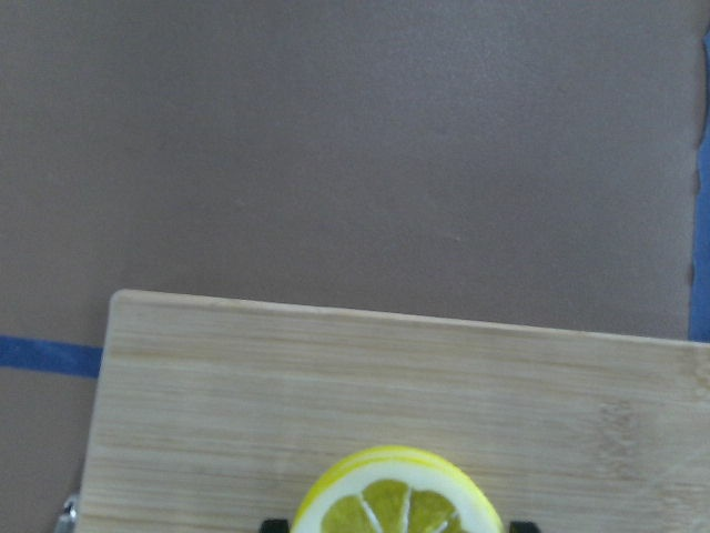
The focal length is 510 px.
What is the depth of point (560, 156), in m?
0.18
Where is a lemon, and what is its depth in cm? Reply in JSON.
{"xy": [385, 489], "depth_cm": 12.6}
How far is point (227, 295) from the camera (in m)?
0.18
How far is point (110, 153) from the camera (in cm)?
18.2
